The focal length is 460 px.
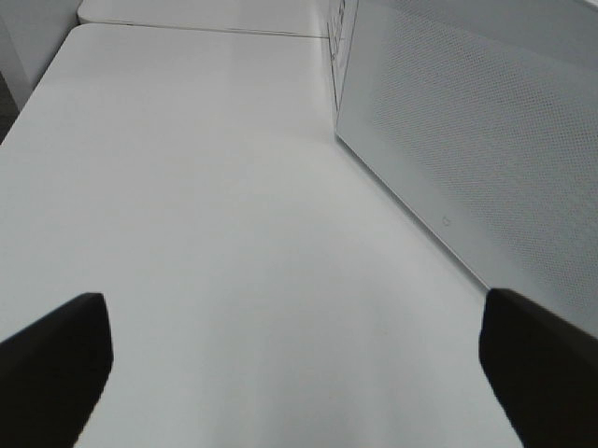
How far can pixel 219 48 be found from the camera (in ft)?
2.083

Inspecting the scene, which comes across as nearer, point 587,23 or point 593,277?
point 587,23

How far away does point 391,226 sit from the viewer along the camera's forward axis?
0.444m

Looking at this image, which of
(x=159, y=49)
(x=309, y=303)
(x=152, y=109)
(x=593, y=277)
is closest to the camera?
(x=593, y=277)

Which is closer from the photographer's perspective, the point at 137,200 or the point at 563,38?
the point at 563,38

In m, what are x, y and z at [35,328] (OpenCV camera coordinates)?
(-0.054, 0.026, 0.096)

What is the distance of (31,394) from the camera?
0.284 feet

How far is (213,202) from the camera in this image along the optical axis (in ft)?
1.480

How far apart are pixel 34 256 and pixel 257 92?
0.308 metres

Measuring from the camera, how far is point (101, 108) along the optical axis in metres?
0.536

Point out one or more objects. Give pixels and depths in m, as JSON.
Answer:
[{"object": "bare table", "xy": [225, 234], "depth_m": 0.425}]

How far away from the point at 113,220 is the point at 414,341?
285 millimetres

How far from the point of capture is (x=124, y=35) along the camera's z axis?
2.109 ft

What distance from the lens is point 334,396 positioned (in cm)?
33.3

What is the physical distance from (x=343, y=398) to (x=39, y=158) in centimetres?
37.9

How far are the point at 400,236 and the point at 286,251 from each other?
0.110m

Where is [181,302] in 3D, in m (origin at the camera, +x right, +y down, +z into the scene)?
(-0.094, 0.081, 0.375)

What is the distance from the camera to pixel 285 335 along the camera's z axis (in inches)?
14.23
